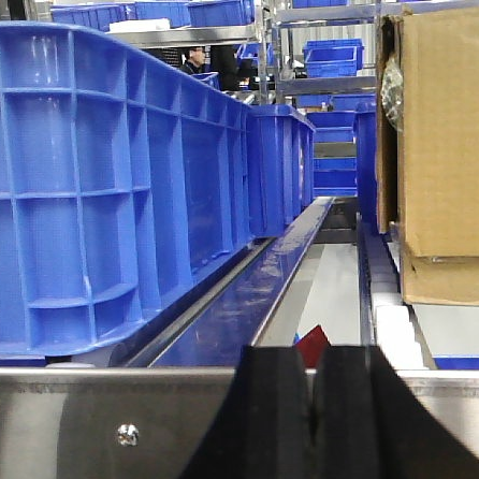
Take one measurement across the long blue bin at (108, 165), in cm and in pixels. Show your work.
Real size ≈ 16.0 cm
Edge pixels: (108, 37), (108, 345)
Apparent size = 345 − 37 = 308 px
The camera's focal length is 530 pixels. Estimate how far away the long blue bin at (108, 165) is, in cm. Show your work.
Depth = focal length × real size ÷ apparent size = 530 × 16.0 ÷ 308 = 27.5 cm
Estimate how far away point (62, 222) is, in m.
0.269
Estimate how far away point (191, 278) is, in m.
0.399
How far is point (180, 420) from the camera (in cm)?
19.6
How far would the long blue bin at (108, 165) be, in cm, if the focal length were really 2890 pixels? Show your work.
Depth = focal length × real size ÷ apparent size = 2890 × 16.0 ÷ 308 = 150.1 cm
